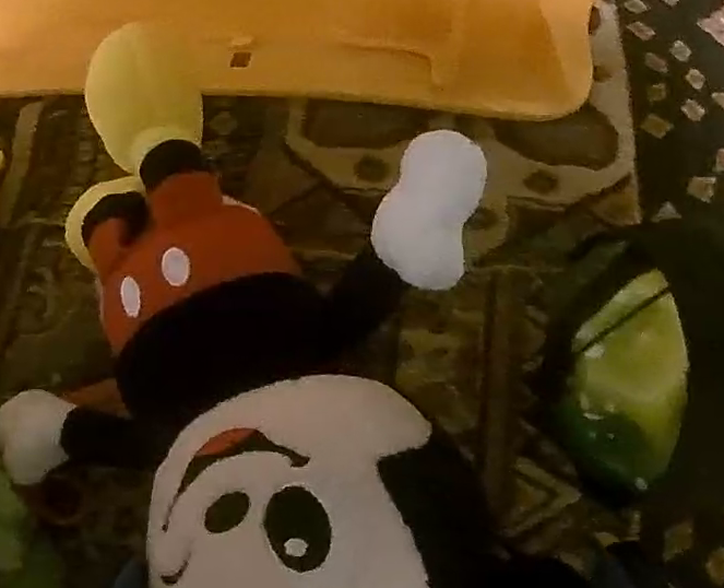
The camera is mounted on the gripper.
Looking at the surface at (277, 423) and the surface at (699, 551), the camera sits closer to the surface at (277, 423).
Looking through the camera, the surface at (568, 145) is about 0.19 m away.
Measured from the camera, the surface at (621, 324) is 0.11 m away.
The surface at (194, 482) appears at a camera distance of 0.10 m.
